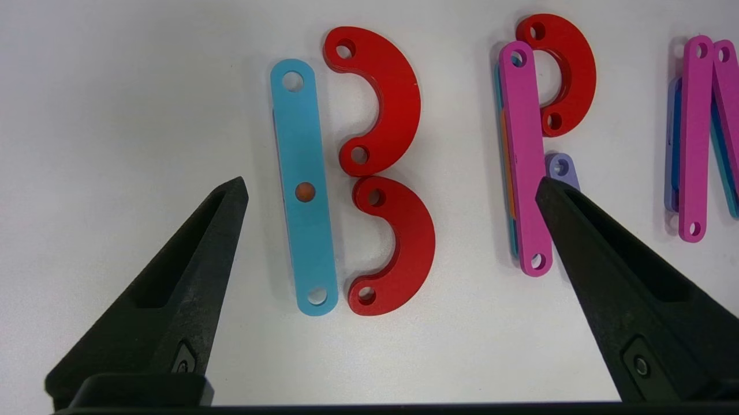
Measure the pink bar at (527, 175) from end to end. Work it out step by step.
Real size: about 13.0 cm
Edge pixels: (514, 41), (538, 275)
Apparent size = sqrt((538 - 514)^2 + (275 - 41)^2) = 235 px
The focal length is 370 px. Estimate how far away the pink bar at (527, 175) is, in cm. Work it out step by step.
Depth = focal length * real size / apparent size = 370 * 13.0 / 235 = 20.5 cm
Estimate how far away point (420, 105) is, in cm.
19.0
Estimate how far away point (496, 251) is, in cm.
21.6
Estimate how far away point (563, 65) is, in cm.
21.5
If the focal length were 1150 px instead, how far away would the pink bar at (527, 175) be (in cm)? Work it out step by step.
Depth = focal length * real size / apparent size = 1150 * 13.0 / 235 = 63.6 cm
